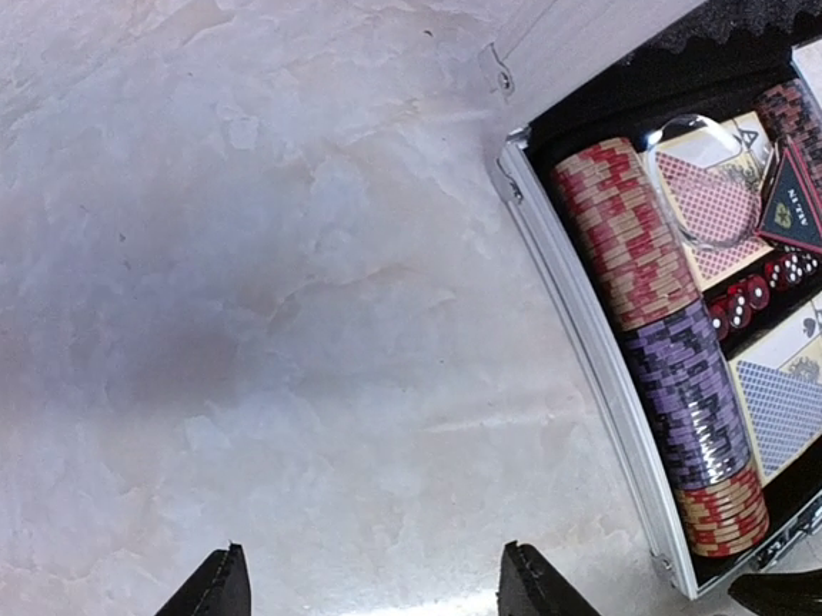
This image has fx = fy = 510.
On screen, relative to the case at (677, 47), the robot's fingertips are lower.
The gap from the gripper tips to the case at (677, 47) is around 22.3 centimetres.
